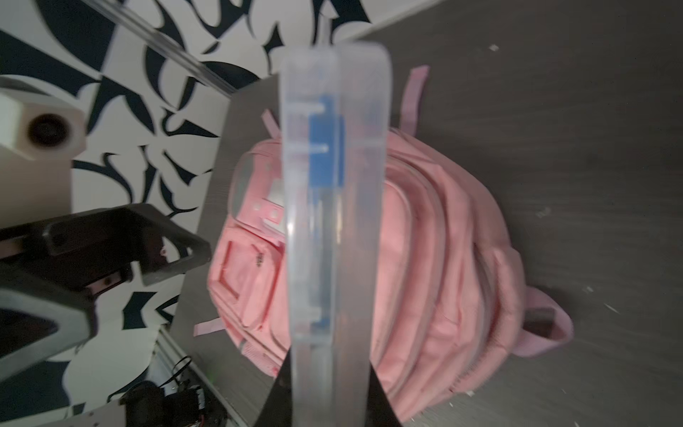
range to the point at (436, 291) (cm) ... 21.7
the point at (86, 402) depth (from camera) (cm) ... 62.3
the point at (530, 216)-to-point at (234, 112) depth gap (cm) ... 49.9
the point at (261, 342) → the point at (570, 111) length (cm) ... 44.7
